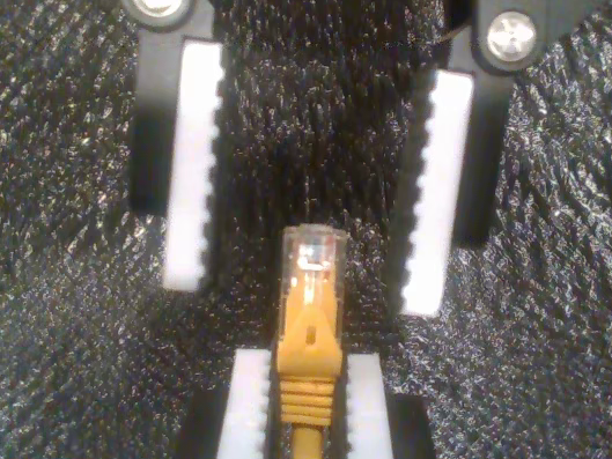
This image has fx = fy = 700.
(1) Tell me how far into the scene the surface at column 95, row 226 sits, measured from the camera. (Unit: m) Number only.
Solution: 0.37
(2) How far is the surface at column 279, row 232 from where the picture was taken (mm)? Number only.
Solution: 365
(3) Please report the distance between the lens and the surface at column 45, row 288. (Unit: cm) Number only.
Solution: 36
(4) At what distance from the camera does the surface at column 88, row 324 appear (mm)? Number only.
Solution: 362
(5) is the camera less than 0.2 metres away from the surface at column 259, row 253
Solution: no
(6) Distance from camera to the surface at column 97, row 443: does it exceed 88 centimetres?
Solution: no
